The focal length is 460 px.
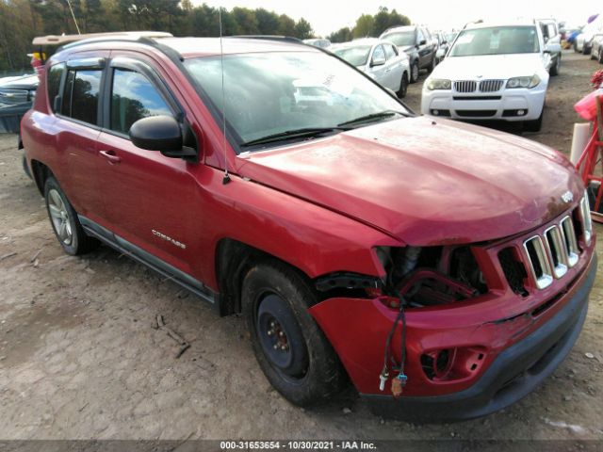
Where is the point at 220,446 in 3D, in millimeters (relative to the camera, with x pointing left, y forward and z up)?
(403, 2287, -1093)

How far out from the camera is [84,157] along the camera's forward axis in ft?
11.7

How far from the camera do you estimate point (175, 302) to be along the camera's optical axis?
3.66 metres

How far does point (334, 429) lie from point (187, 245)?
133 centimetres

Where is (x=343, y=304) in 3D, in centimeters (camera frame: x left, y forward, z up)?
(-17, 191, -32)

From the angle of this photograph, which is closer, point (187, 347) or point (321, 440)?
point (321, 440)

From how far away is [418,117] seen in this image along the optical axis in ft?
10.7

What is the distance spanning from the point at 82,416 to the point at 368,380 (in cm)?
165

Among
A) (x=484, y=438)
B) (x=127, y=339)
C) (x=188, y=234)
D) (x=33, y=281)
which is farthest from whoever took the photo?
(x=33, y=281)

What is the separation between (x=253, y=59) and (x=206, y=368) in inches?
79.2

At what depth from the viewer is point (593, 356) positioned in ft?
8.76

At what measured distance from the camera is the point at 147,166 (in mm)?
2885

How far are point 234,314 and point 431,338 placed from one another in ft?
6.36

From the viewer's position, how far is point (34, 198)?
685 cm

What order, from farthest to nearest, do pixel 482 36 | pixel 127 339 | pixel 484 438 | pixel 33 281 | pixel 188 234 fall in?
pixel 482 36 → pixel 33 281 → pixel 127 339 → pixel 188 234 → pixel 484 438

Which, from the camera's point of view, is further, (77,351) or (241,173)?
(77,351)

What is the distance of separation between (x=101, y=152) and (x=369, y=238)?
232 cm

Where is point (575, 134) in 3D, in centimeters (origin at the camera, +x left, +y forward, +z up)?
(-284, 479, 95)

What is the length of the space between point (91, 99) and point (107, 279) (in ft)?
5.15

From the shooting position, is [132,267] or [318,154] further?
[132,267]

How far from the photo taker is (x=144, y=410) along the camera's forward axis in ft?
8.38

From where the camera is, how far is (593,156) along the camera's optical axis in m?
4.47

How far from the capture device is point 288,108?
2.84m
